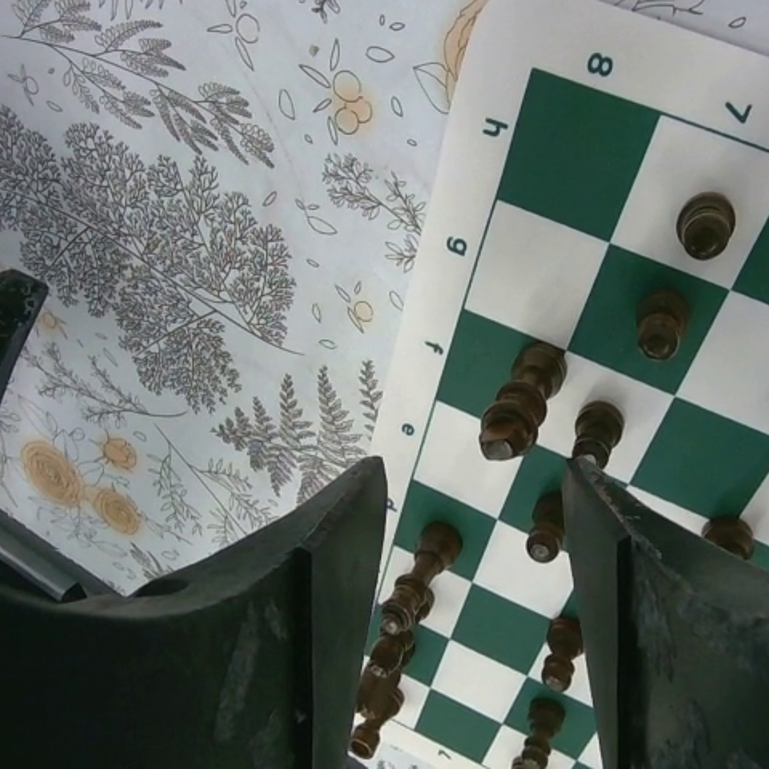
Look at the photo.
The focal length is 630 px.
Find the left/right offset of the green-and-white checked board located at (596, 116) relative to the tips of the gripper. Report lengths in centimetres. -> Right: 3 cm.
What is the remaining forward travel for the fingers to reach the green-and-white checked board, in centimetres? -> About 9 cm.
